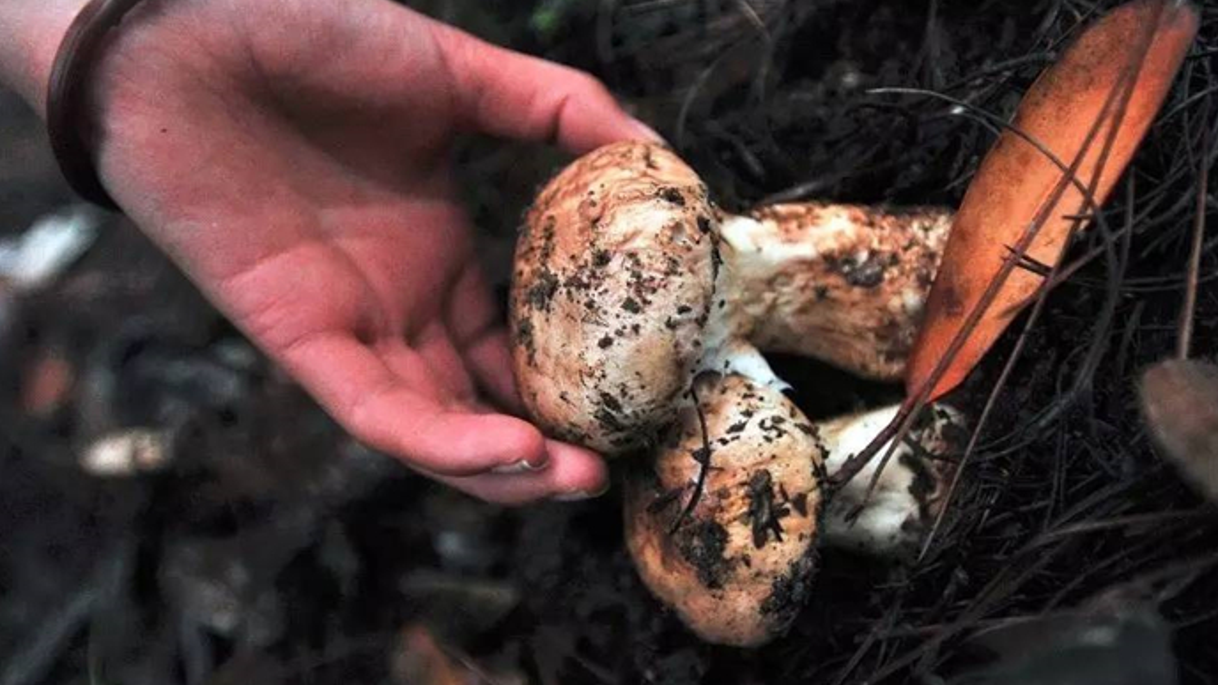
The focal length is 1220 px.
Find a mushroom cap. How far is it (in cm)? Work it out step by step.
Location: (613, 296)
Opposite edges: (588, 445), (638, 144)
Apparent size = √((638 - 588)² + (445 - 144)²) = 305 px
Physical size ≈ 6.2 cm
Depth = focal length × physical size / apparent size = 1220 × 6.2 / 305 = 24.8 cm
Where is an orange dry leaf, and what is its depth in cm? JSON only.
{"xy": [1041, 188], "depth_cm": 25.3}
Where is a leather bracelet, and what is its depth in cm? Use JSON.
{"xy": [98, 32], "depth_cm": 28.0}
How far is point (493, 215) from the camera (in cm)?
35.4
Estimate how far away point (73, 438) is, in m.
0.380
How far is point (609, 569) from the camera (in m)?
0.303
